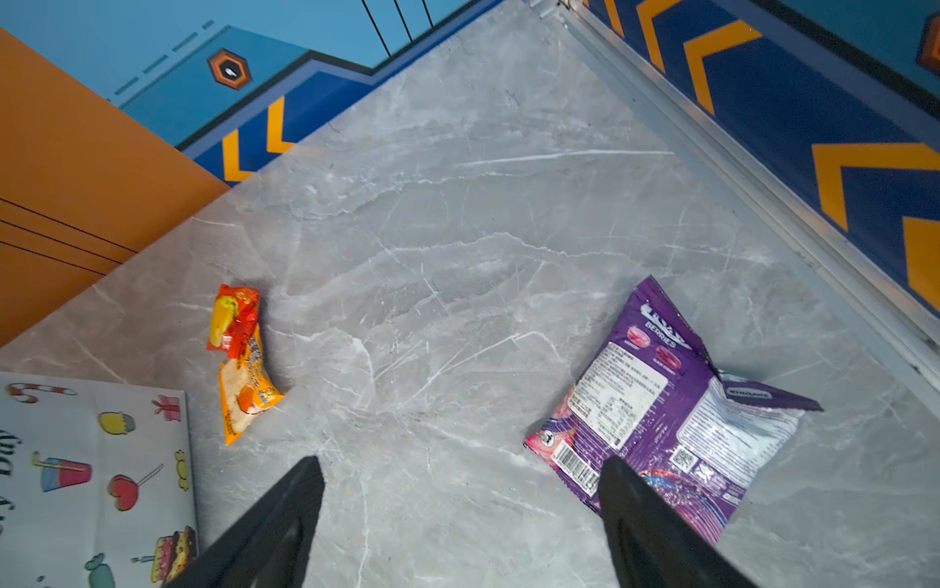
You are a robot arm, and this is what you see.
If the gripper pushed the yellow packet located at <249, 393> sideways away from itself, which way would the yellow packet located at <249, 393> slide, right or left, from the camera's view?
(A) right (B) left
Answer: (B)
If the two were slid sideways, each keeping its distance from the camera, until they overlapped in the picture, which of the yellow packet located at <249, 393> or the purple packet located at <693, 423> would be on top?
(A) the purple packet (B) the yellow packet
Answer: (A)
If the gripper shifted slightly left, as seen from its camera, would its distance to the purple packet located at <693, 423> become larger or smaller?
(A) smaller (B) larger
Answer: (B)
If the purple packet located at <693, 423> gets towed away from the middle of the image, which side goes last, left or right?
(A) left (B) right
Answer: (A)
Suppose someone pokes the yellow packet located at <249, 393> so it slides right in the picture; does it go away from the centre or toward the centre of the frame?
(A) away from the centre (B) toward the centre
Answer: (B)
